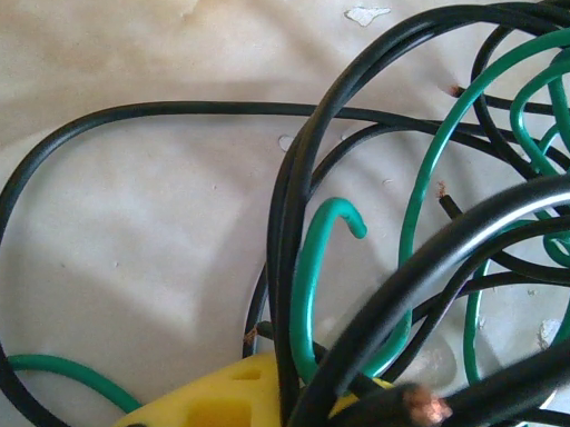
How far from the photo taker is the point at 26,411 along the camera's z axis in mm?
83

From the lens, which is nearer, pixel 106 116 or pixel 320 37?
pixel 106 116

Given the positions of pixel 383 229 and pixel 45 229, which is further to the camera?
pixel 383 229

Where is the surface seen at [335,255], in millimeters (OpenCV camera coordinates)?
(13, 11, 113)

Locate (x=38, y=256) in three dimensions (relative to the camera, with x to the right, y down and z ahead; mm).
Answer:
(-53, 9, 93)

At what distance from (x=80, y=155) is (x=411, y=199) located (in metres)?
0.082

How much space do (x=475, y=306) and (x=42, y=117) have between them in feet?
0.390

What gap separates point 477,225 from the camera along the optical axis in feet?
0.148

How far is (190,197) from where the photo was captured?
10.6cm

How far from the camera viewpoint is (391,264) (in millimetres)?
117

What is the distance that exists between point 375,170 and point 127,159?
6.6 centimetres

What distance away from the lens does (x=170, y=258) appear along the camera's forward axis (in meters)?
0.101

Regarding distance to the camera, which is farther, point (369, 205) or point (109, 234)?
point (369, 205)

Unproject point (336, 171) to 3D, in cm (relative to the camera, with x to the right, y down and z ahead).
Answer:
(1.4, -1.1, 11.9)

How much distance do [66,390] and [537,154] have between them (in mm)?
122

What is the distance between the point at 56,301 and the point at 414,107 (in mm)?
109

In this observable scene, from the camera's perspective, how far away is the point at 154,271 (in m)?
0.099

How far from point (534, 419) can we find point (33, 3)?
6.49 inches

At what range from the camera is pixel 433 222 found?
124 mm

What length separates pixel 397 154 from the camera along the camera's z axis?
12.7 centimetres

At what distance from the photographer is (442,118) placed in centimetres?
13.5
